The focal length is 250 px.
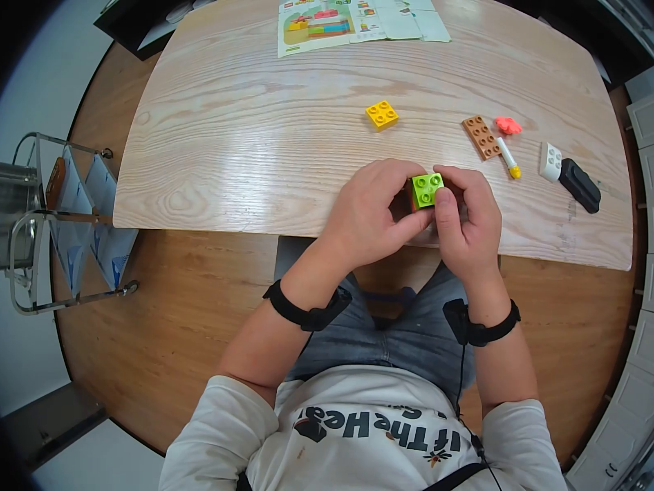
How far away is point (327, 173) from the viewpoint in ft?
1.033

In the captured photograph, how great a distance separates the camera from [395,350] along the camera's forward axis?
426 millimetres

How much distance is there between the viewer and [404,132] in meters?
0.299

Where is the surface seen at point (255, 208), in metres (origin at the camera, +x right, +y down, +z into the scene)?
(-0.096, -0.049, 0.328)

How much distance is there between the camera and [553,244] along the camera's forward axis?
0.263 metres

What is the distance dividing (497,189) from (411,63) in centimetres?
23.0

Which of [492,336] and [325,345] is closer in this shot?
[492,336]

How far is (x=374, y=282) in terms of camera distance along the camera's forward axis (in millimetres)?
1099

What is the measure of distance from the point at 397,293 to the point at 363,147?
0.852 metres

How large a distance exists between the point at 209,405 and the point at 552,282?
144.0cm

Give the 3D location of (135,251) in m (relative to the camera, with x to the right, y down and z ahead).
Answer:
(-1.158, 0.015, 1.193)

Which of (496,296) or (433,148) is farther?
(433,148)

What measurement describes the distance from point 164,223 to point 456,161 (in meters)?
0.449

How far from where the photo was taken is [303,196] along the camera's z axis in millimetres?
318

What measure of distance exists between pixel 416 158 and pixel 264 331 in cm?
28.4

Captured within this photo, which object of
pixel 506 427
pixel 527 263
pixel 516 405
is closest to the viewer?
pixel 506 427

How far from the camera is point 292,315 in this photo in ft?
0.932

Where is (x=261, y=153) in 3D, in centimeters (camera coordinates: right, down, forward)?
(-9.3, -12.7, 32.8)

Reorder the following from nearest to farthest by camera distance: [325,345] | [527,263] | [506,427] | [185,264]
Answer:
1. [506,427]
2. [325,345]
3. [527,263]
4. [185,264]

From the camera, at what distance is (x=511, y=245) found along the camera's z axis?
0.279 metres

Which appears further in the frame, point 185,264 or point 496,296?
point 185,264

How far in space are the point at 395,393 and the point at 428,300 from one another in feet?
0.810

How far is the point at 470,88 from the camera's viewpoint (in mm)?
282
